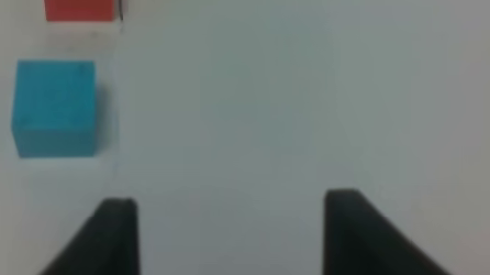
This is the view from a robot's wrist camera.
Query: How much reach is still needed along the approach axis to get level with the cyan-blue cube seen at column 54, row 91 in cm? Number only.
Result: 21.4
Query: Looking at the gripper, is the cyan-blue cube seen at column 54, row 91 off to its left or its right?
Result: left
